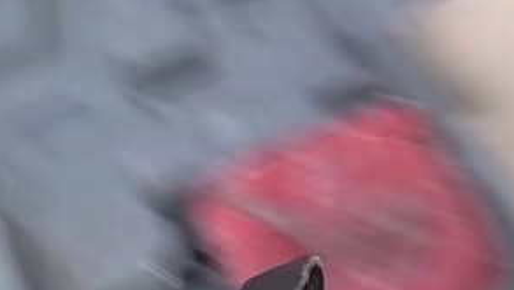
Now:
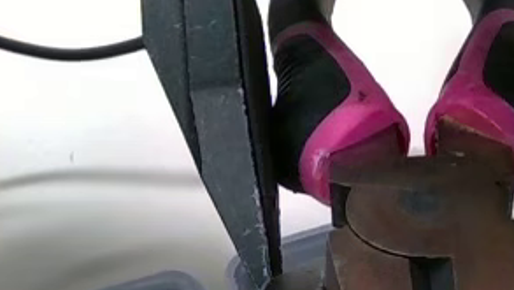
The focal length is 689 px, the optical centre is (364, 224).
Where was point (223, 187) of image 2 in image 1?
moved
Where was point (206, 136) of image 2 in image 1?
moved
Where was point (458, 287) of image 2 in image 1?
moved
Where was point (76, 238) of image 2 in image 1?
out of view
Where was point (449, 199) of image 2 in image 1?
moved
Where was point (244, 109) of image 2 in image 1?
moved
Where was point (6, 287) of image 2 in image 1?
out of view
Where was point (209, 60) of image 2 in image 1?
moved
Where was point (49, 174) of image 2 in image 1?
out of view
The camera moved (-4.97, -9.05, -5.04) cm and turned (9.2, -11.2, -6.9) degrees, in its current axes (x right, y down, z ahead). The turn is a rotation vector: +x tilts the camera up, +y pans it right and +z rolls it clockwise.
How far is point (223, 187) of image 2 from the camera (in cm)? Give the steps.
Match in image 1: it moved, so can't triangulate
Depth by eye ~ 10.0 cm
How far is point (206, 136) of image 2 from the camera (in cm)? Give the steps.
Match in image 1: it moved, so can't triangulate
Depth by eye ~ 10.0 cm
